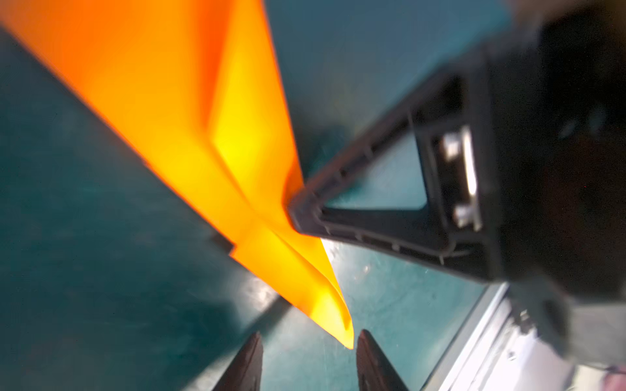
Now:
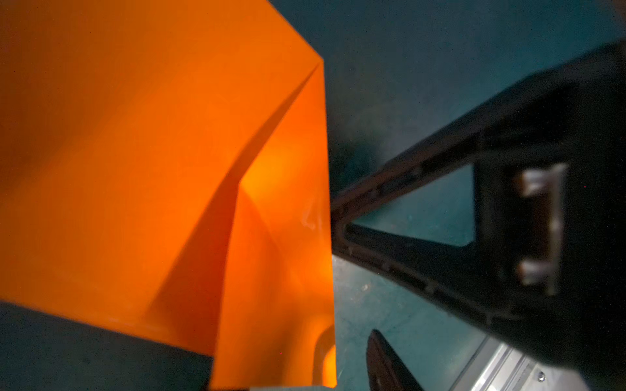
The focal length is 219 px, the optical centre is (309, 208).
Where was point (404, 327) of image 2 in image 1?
[397, 304]
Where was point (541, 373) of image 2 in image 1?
[512, 353]
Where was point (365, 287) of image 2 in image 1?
[365, 269]
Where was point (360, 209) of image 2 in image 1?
moved
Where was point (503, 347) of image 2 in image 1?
[478, 326]
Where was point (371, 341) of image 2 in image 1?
on the gripper
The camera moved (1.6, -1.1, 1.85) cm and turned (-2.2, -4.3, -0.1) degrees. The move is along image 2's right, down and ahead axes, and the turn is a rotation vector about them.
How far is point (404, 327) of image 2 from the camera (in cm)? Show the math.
Same point in image 1: (397, 304)
Lens distortion: small, but non-square pixels can throw off triangulation
Estimated depth ~ 13.8 cm
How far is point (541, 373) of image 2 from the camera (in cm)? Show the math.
Same point in image 1: (512, 353)
Lens distortion: small, but non-square pixels can throw off triangulation
Estimated depth ~ 22.0 cm
